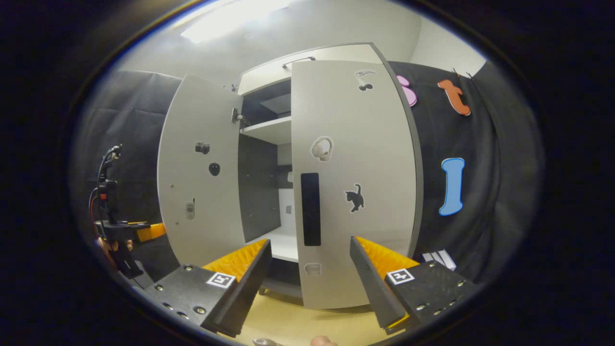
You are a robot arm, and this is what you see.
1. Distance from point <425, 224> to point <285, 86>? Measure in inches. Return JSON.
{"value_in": 34.9}
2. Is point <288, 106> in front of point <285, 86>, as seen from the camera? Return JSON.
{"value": false}
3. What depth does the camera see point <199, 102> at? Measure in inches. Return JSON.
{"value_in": 10.9}
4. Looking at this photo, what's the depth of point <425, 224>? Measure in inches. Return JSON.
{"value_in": 21.8}
